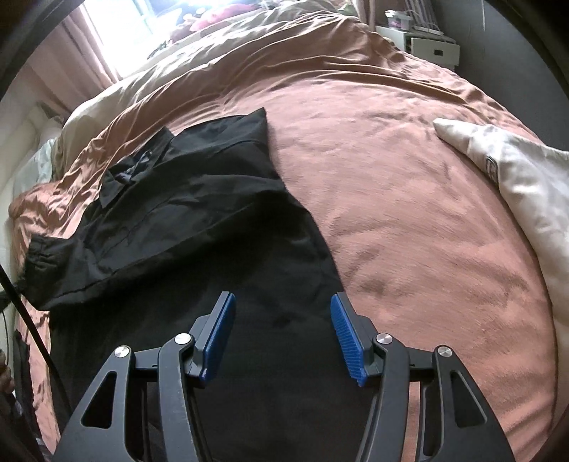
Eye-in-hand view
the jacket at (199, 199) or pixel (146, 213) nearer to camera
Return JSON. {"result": "jacket at (199, 199)"}
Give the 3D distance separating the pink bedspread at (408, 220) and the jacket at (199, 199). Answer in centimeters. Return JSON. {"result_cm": 19.7}
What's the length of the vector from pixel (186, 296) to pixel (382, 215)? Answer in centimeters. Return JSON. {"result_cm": 18.3}
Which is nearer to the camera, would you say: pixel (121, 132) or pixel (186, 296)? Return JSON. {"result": "pixel (186, 296)"}
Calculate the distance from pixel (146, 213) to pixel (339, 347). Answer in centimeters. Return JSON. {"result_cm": 26.3}
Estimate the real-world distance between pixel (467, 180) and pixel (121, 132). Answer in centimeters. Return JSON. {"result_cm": 78.7}
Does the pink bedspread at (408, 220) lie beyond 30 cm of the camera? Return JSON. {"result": false}
